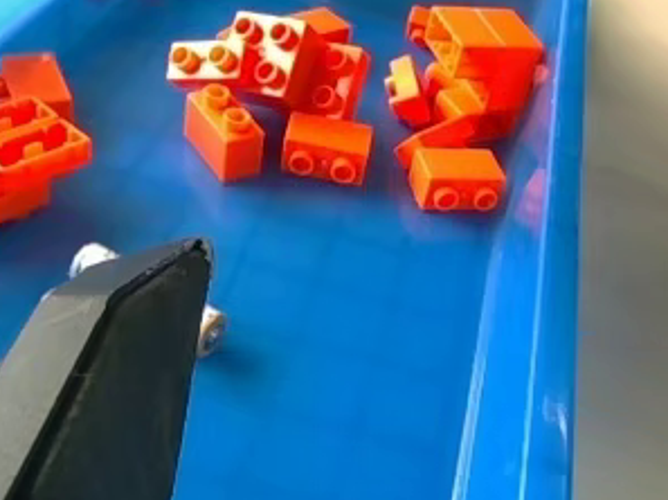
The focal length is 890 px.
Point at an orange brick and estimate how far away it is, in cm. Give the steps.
Location: (221, 131)
Endpoints: (192, 93), (256, 174)
Size in pixels = sqrt((256 - 192)^2 + (174 - 93)^2) = 103 px
Physical size: about 3.7 cm
Distance = focal length * physical size / size in pixels = 890 * 3.7 / 103 = 32.0 cm
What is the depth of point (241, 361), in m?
0.252
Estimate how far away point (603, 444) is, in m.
0.261
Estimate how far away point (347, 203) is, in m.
0.318
